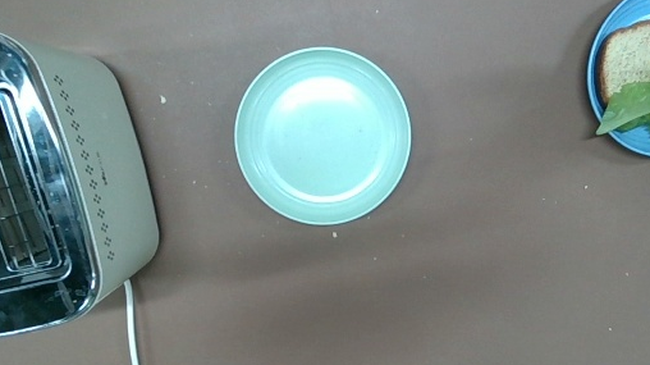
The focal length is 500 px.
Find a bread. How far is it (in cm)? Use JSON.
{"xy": [635, 48], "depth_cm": 56.2}
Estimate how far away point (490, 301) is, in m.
0.63
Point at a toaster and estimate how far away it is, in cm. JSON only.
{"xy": [31, 118], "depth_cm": 39.1}
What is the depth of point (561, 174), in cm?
60.3
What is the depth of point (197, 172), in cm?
58.4
